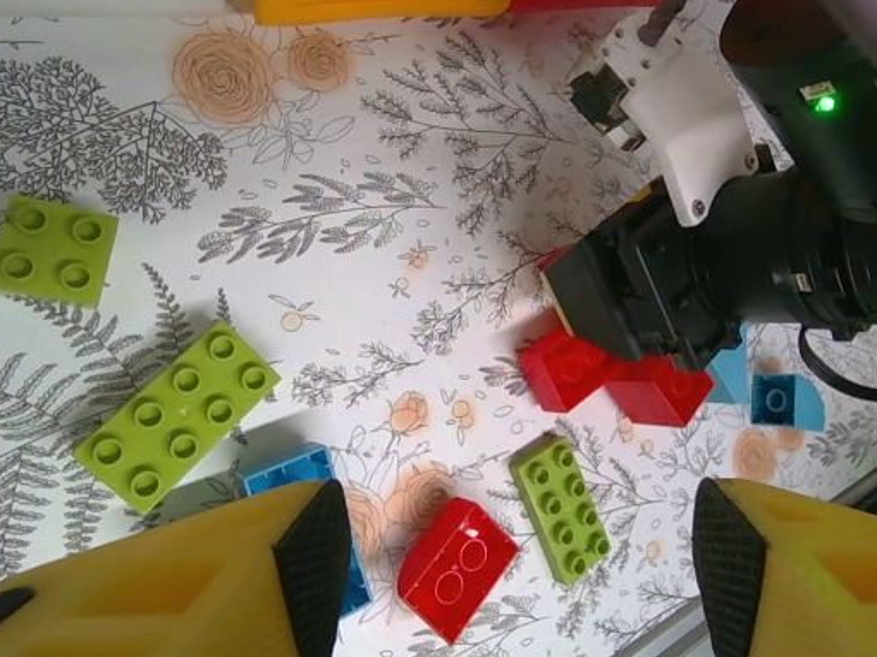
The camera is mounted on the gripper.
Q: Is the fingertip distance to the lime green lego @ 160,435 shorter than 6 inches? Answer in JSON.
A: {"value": false}
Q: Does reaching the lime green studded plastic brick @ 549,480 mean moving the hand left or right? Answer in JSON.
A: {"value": "right"}
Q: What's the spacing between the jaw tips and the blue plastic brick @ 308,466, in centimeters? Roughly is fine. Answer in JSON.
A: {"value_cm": 18}
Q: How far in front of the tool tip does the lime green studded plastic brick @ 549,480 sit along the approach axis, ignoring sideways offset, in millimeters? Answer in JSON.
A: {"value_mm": 171}
